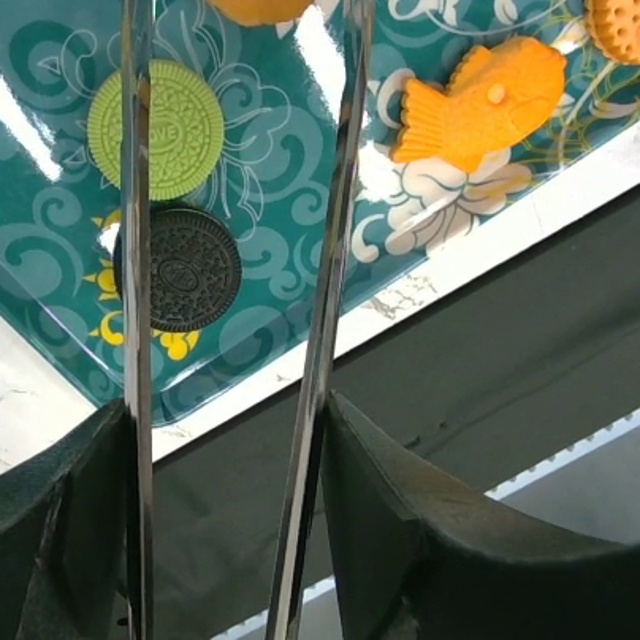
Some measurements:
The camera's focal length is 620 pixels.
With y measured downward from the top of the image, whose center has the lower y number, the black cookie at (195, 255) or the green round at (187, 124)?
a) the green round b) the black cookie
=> a
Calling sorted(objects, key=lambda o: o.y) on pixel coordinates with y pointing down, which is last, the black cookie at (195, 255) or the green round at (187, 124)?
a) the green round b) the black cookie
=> b
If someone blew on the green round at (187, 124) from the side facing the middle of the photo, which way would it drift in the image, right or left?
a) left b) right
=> a
